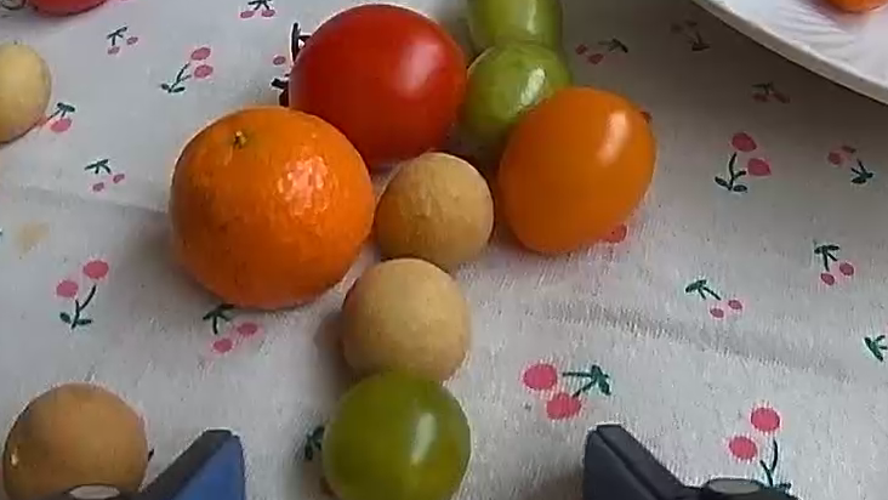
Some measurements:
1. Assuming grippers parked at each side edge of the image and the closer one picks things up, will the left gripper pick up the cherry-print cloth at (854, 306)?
No.
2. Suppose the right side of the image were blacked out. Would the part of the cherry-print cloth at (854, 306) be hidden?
Yes.
